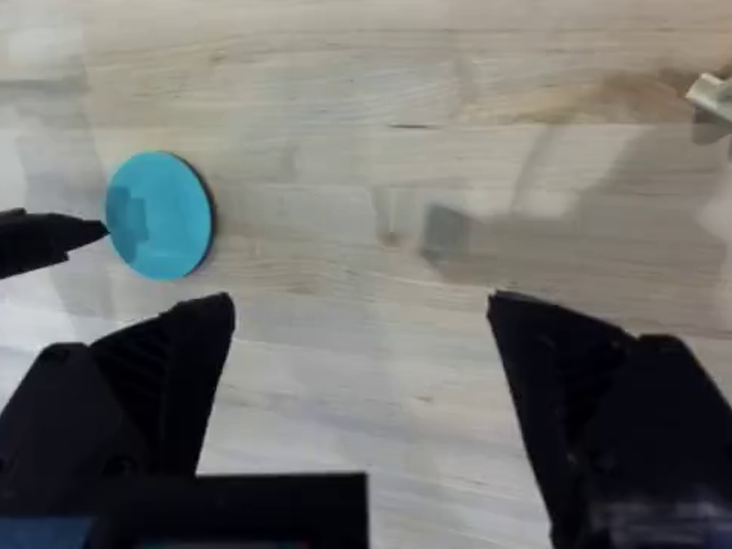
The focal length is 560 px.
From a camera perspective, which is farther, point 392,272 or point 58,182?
point 58,182

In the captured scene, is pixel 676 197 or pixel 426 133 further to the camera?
pixel 426 133

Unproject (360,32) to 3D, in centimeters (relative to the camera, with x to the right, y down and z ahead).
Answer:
(-0.4, -17.9, 41.0)

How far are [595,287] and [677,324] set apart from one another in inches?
2.21

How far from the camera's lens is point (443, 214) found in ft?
1.36

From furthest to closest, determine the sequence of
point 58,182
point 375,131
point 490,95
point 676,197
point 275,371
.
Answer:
point 58,182
point 275,371
point 375,131
point 490,95
point 676,197

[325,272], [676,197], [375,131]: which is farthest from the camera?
[325,272]

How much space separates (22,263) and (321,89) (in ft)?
0.84

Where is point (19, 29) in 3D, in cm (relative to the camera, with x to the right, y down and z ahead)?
(-32.9, -23.3, 52.0)

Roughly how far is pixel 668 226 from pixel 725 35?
0.12 meters

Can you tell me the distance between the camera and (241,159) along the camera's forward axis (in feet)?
1.52

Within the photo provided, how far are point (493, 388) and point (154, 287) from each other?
31.7 cm

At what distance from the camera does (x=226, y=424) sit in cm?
51.9

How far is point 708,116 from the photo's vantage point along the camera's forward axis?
0.35 meters

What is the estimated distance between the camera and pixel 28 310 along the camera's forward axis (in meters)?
0.58

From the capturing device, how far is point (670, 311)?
1.226 feet

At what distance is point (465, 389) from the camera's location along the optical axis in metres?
0.43

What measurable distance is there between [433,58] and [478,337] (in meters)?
0.21

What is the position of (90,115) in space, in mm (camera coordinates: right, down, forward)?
(-254, -147, 508)

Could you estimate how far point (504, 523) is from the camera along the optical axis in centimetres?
44.1

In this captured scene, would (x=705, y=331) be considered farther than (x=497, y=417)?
No

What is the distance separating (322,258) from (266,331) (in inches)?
3.43

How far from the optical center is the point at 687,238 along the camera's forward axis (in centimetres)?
36.3
